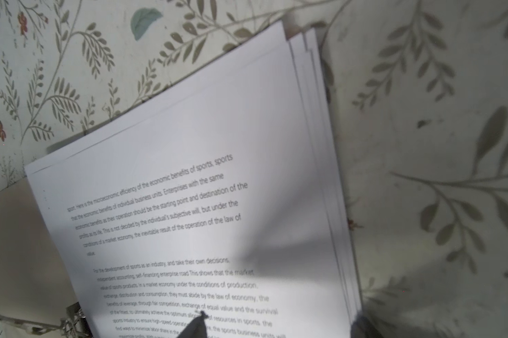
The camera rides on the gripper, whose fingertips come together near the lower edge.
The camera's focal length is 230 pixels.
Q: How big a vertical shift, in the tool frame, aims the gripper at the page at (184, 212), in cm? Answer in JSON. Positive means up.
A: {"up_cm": 2.6}
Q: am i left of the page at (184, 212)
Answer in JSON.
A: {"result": false}
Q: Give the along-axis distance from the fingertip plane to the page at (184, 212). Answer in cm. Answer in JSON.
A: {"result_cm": 4.6}
